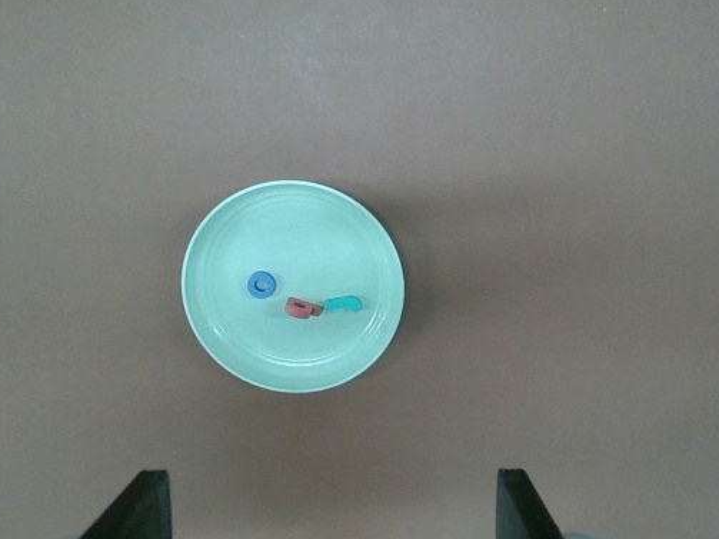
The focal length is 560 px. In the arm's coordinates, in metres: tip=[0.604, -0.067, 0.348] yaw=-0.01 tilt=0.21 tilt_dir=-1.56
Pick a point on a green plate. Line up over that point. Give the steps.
Green plate: pixel (300, 230)
Going straight down, the gripper lands at: (356, 226)
Gap right in the image ≈ -0.051 m
Gap up in the image ≈ -0.004 m
Image right, in the arm's axes = (cos(yaw), sin(yaw)) = (cos(-0.01), sin(-0.01)) = (1.000, -0.010)
Image up, in the arm's axes = (-sin(yaw), cos(yaw)) = (0.010, 1.000)
Move = gap right * image right + gap up * image up = -0.051 * (1.000, -0.010) + (-0.004) * (0.010, 1.000) = (-0.051, -0.003) m
New position = tip + move = (0.604, -0.067) + (-0.051, -0.003) = (0.553, -0.070) m
Distance to move = sqrt((-0.051)^2 + (-0.003)^2) = 0.051 m
Lined up already (within 0.02 m)? 0.051 >= 0.02, so no
